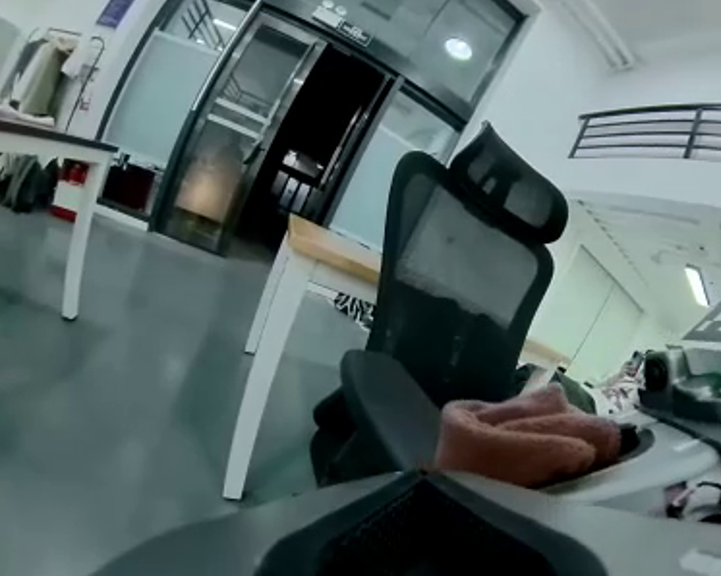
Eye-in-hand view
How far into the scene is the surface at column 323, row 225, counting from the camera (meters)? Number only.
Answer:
3.08
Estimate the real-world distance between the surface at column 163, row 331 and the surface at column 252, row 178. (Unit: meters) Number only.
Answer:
1.96
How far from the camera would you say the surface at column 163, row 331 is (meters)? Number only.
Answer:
1.36
